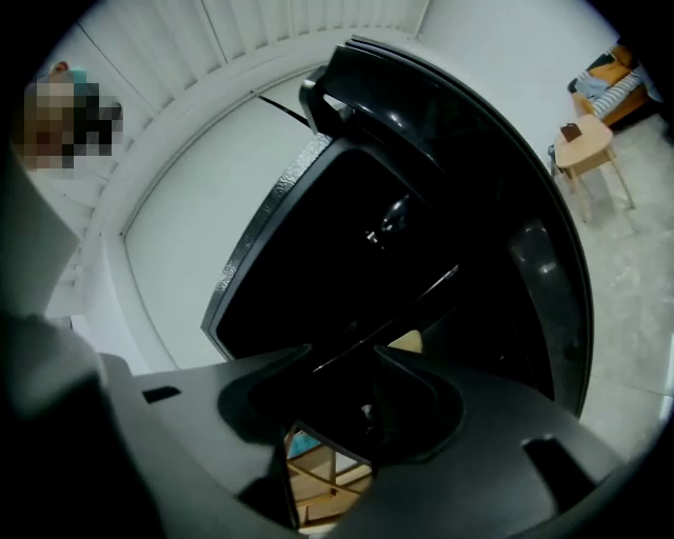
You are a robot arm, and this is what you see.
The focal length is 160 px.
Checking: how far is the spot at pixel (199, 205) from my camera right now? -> Roughly 77.6cm.
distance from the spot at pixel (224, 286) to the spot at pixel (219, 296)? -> Best guess: 2.2cm.
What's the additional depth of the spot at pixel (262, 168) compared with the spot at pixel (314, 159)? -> Close to 68.9cm.
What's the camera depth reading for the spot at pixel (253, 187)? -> Around 79.6cm.
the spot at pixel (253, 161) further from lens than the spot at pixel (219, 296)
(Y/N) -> Y
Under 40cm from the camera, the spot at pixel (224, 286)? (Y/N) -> Y
